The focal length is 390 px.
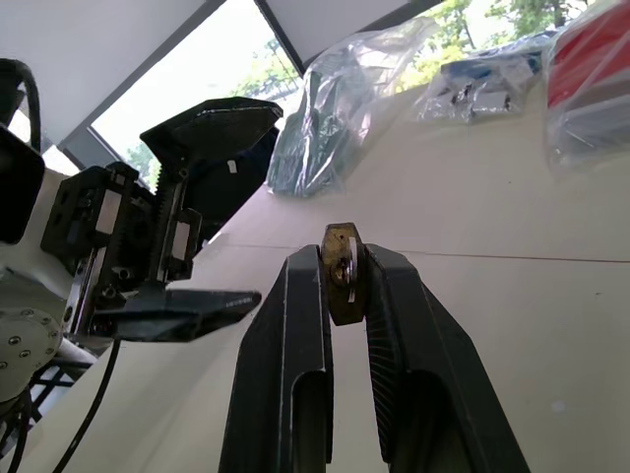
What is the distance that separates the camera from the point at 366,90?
0.525 meters

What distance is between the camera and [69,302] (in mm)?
150

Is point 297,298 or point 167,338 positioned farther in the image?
point 167,338

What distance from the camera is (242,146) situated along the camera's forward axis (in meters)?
0.167

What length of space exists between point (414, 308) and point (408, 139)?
1.448 feet

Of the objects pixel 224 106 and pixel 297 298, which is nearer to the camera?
pixel 297 298

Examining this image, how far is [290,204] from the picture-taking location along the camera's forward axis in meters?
0.563

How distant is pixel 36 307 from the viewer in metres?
0.201

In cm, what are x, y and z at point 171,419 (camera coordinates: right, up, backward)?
(-12.9, -17.1, -35.7)

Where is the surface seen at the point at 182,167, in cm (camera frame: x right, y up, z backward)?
(-5.6, 3.0, -16.9)

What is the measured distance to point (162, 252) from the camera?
0.577ft

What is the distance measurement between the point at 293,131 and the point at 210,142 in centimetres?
40.2

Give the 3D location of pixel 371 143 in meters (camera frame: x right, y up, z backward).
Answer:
(0.082, 0.126, -0.529)

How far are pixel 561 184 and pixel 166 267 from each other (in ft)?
0.880

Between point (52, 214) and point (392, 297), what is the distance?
157 mm

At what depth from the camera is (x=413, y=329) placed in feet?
0.215

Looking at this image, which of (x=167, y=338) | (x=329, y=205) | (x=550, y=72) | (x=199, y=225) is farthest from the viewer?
(x=329, y=205)

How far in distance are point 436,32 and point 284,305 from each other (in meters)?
0.553

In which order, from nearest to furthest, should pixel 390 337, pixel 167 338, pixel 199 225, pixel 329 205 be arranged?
pixel 390 337, pixel 167 338, pixel 199 225, pixel 329 205

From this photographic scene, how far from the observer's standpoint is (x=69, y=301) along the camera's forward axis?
0.150 m

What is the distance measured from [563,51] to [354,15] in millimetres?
591

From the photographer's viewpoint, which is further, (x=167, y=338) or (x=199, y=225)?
(x=199, y=225)

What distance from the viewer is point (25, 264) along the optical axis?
0.162 m
